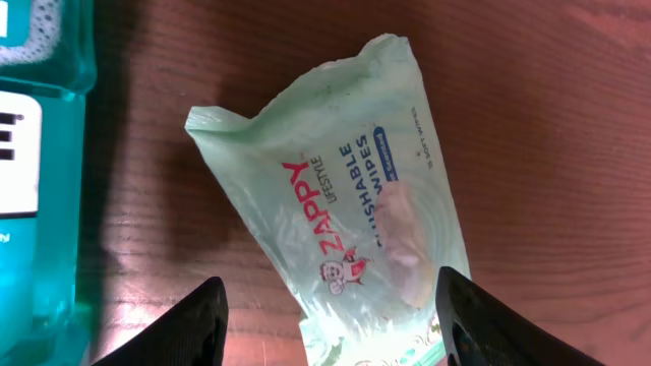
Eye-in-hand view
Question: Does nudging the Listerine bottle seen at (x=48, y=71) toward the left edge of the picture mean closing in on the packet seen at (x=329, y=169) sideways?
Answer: no

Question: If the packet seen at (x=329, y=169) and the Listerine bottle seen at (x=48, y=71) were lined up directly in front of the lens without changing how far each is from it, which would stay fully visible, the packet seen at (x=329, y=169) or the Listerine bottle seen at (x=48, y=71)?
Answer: the Listerine bottle

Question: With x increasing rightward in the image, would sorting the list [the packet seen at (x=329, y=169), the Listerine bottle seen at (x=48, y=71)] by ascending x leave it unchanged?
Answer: no

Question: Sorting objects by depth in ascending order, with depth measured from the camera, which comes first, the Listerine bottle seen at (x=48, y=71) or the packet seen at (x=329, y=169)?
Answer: the Listerine bottle

